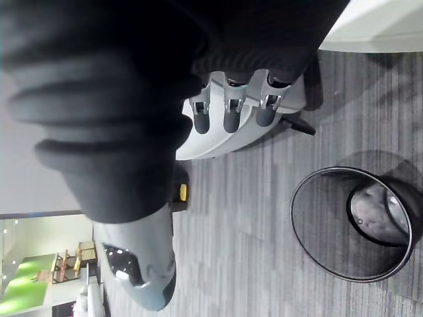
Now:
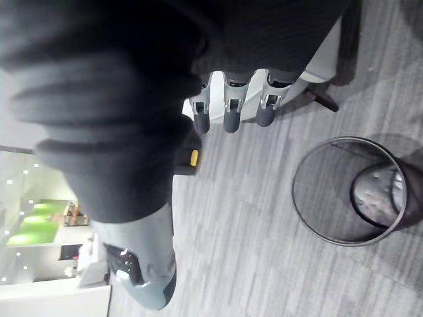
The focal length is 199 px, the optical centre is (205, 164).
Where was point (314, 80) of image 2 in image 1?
[288, 111]
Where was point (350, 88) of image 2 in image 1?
[321, 111]
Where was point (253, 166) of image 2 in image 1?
[244, 195]
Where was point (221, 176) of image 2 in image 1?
[214, 209]
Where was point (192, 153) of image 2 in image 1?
[181, 188]
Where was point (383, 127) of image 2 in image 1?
[362, 144]
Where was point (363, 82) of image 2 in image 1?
[332, 105]
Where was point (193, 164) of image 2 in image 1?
[183, 198]
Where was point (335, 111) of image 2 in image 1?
[312, 134]
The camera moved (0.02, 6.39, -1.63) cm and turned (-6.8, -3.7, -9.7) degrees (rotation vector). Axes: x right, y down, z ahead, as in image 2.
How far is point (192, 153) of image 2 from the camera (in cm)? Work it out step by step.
Same point in image 1: (181, 188)
Lens distortion: small
Without the rotation = (181, 188) rotated by (6.8, 3.7, 9.7) degrees = (192, 161)
Parallax in y = 161 − 153 = 8 px, too small to triangulate
Estimated depth ≈ 148.8 cm
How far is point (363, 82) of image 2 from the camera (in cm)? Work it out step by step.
Same point in image 1: (332, 105)
Lens distortion: small
Without the rotation = (332, 105) rotated by (6.8, 3.7, 9.7) degrees = (367, 101)
Parallax in y = 101 − 82 = 19 px
Pixels from centre = 101 − 164 = -63 px
Depth = (focal length × move down − pixels from centre × move ahead) / parallax = (199 × 6.39 − (-63) × (-1.63)) / 19 = (1271.61 − 102.69) / 19 = 1168.92 / 19 = 61.5 cm
